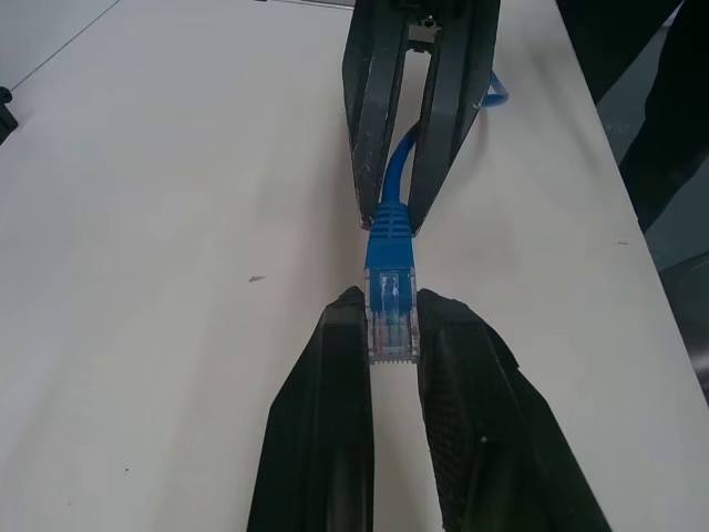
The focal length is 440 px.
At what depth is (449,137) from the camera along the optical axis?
11.0 centimetres

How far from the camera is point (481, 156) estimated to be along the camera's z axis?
0.247 meters

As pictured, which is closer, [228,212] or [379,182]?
[379,182]

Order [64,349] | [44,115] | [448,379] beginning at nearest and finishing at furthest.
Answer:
[448,379], [64,349], [44,115]

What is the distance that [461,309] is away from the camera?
0.274ft

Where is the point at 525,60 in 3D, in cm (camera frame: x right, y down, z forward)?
(12.4, -15.2, 31.5)

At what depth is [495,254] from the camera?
20.3cm

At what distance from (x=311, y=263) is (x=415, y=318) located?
0.366 ft

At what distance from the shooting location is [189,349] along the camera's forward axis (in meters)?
0.168

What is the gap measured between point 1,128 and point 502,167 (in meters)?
0.294

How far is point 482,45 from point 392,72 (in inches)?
1.01

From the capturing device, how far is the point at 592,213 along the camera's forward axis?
222 mm

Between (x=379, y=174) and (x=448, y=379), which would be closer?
(x=448, y=379)

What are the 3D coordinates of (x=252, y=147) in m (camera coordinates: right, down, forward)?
(-0.058, -0.068, 0.244)

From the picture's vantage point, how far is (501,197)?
0.227 m

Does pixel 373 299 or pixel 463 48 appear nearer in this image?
pixel 373 299

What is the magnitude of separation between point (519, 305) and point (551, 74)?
0.203 m

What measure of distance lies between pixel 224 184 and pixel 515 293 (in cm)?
15.3

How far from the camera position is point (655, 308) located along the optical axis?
18.9 cm

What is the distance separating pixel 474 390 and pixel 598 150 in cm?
24.3

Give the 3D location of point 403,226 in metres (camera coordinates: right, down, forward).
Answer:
(0.011, -0.010, 0.101)

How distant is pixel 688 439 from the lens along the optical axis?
15.4 centimetres

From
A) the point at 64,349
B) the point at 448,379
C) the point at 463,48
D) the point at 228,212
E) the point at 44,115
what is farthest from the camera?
the point at 44,115
